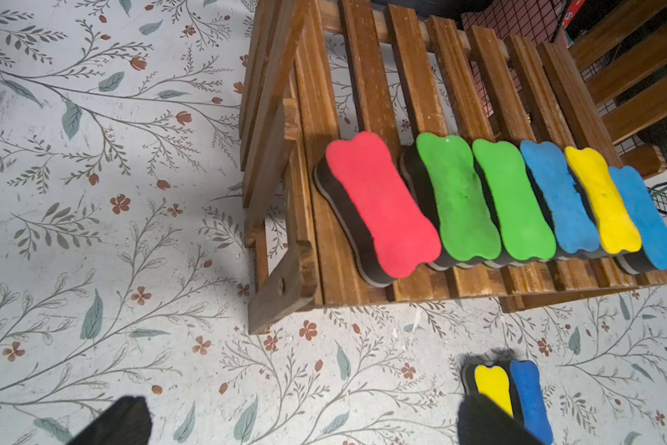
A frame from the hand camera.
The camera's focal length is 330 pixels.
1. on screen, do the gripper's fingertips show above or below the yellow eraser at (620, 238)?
below
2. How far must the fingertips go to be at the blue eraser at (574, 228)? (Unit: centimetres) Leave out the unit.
19.0
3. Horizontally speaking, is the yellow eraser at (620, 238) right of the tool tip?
yes
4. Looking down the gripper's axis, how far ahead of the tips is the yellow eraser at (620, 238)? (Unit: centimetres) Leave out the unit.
10.8
